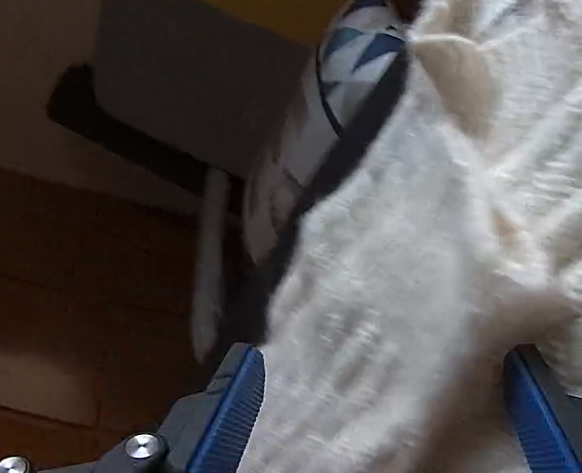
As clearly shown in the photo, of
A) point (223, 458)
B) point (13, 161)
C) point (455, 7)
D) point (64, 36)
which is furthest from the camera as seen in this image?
point (13, 161)

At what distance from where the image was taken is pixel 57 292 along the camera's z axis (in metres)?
1.313

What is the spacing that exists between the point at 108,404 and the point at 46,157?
30.61 inches

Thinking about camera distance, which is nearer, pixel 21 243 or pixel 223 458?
pixel 223 458

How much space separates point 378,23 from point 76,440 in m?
1.184

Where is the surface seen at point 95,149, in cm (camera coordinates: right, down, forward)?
(-61.2, -26.0, 139.1)

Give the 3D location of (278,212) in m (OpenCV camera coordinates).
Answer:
(-0.020, -0.038, 0.772)

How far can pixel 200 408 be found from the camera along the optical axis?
8.7 centimetres

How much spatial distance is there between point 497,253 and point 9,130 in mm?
1550

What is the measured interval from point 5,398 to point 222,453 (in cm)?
130.7

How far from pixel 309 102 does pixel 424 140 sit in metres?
0.566

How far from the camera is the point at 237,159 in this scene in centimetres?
106.0

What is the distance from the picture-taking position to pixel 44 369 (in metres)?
1.171

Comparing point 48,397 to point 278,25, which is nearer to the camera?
point 278,25

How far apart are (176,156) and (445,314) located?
1097mm

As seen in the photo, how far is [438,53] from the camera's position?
14.9 cm

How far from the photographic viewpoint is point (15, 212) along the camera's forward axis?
138.2 cm

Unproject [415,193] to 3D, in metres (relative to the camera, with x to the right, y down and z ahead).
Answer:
(0.045, -0.015, 0.169)

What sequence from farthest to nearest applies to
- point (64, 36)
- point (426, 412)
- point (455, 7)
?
point (64, 36), point (455, 7), point (426, 412)

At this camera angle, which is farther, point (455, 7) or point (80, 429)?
point (80, 429)

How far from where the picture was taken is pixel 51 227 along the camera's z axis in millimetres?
1416

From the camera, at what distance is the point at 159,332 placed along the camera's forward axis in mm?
1387

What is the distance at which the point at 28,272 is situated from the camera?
4.272 ft
